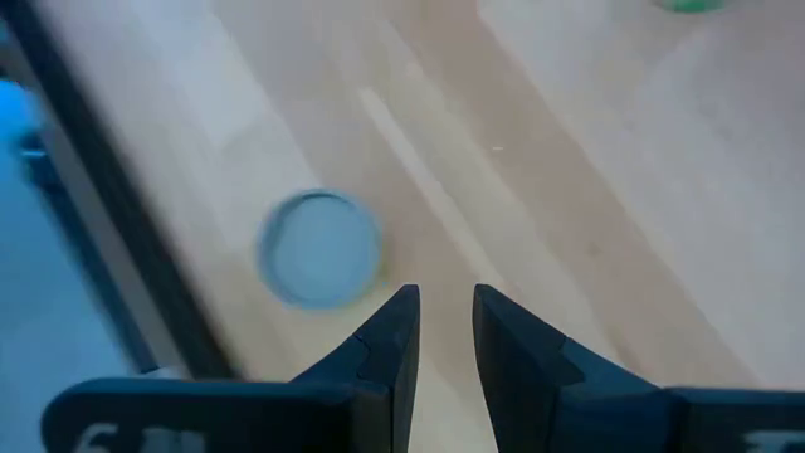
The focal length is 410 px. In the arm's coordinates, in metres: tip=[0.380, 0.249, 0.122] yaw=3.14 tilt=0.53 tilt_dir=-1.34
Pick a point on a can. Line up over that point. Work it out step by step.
Can: at (320, 249)
Spot straight below the gripper: (455, 301)
Gap right in the image ≈ -0.070 m
Gap up in the image ≈ 0.027 m
Image right, in the arm's axes = (cos(yaw), sin(yaw)) = (cos(3.14), sin(3.14)) = (-1.000, 0.002)
Image up, in the arm's axes = (-sin(yaw), cos(yaw)) = (-0.002, -1.000)
Move = gap right × image right + gap up × image up = -0.070 × (-1.000, 0.002) + 0.027 × (-0.002, -1.000) = (0.070, -0.027) m
Target = tip + move = (0.380, 0.249) + (0.070, -0.027) = (0.450, 0.222) m
Distance to move = √(0.070² + (-0.027)²) = 0.075 m
Lined up to begin with (within 0.02 m)? 0.075 ≥ 0.02, so no
